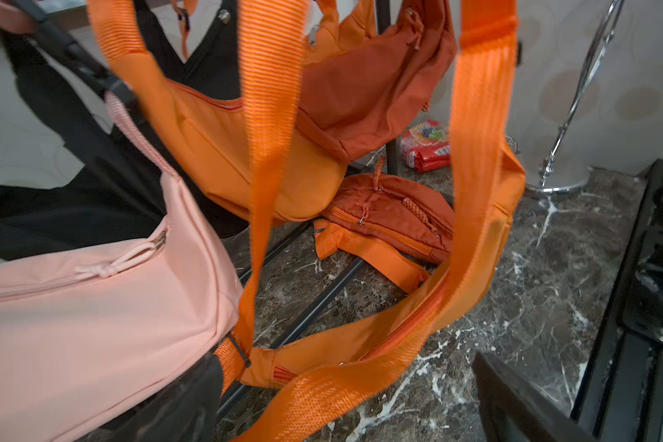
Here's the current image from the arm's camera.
### Report fingertip-to-orange strap located at (402, 271) range. Round it.
13 inches

